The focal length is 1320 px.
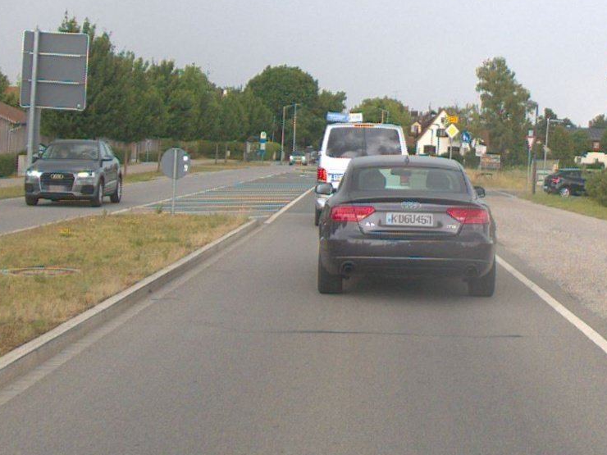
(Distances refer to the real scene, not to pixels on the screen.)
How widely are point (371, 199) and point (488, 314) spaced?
1.55m

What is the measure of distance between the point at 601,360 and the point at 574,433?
2503 millimetres

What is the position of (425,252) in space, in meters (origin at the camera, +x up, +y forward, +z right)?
(-0.22, 12.52, 1.15)

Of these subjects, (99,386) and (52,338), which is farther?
(52,338)

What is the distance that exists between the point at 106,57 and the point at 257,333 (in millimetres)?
53785

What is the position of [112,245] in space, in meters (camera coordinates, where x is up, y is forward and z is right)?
(-0.23, 18.82, -2.68)

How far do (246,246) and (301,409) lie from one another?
497 inches

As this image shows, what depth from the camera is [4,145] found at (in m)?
76.8

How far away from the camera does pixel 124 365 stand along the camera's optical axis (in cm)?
914

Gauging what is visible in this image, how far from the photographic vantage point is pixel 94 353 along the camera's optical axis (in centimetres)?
952

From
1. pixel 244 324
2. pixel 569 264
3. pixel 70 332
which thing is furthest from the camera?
pixel 569 264

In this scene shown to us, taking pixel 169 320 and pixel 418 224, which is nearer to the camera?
pixel 169 320

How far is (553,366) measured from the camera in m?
9.40

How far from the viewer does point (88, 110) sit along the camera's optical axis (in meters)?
62.7

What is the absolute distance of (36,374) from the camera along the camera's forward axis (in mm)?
8786

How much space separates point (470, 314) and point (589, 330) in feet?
4.39

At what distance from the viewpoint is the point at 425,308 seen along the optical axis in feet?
41.7

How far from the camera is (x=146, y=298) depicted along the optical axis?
13082mm

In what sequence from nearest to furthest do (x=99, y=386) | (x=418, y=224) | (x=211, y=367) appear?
(x=99, y=386), (x=211, y=367), (x=418, y=224)

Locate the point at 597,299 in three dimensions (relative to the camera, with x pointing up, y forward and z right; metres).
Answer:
(-0.75, 14.35, 3.20)

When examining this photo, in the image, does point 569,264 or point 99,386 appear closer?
point 99,386

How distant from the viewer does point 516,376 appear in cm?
901

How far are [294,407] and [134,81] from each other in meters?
69.2
